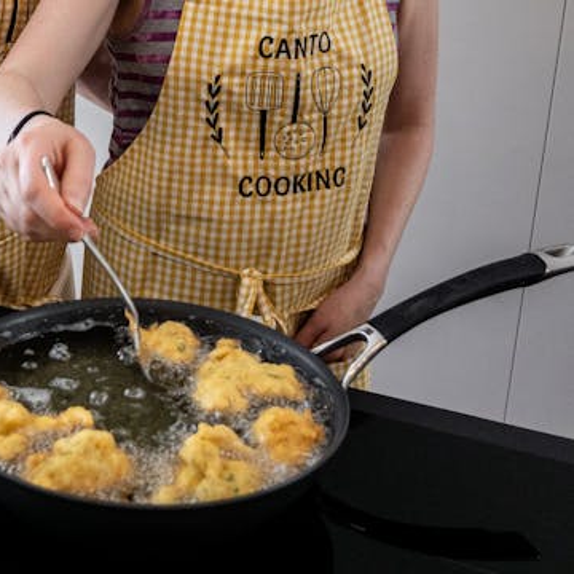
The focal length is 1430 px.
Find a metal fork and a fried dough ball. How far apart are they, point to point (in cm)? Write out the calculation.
Metal fork: at (107, 270), depth ≈ 100.5 cm
Fried dough ball: at (23, 428), depth ≈ 93.0 cm
Gap across the image ≈ 11.6 cm
Depth gap = 100.5 - 93.0 = 7.5 cm
Distance = sqrt(gap across the image^2 + depth gap^2) = sqrt(11.6^2 + 7.5^2) = 13.8 cm
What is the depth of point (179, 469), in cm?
91.0
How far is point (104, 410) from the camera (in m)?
0.967
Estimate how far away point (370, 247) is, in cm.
144.9
